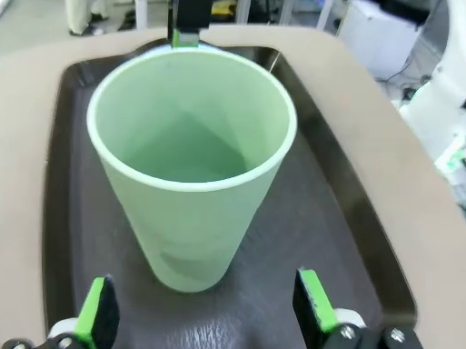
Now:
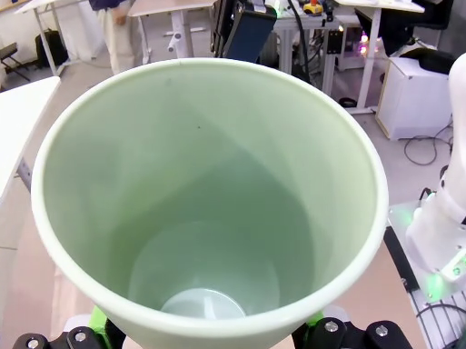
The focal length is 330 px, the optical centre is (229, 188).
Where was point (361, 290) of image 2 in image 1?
[387, 145]
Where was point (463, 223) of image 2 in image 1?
[462, 106]
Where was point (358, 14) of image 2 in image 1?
out of view
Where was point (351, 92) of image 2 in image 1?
hidden
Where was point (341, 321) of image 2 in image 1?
on the gripper
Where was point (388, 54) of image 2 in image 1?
out of view
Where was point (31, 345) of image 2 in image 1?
on the gripper
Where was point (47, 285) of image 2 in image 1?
[8, 144]
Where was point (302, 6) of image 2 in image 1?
out of view
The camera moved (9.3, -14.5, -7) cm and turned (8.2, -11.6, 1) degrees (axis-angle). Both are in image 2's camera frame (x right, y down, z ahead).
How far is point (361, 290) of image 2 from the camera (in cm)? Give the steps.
Same point in image 1: (387, 145)
Lens distortion: too large to triangulate
Depth by eye ~ 41.1 cm
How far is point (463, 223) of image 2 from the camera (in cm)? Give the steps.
Same point in image 1: (462, 106)
Lens distortion: too large to triangulate
Depth by eye ~ 45.2 cm
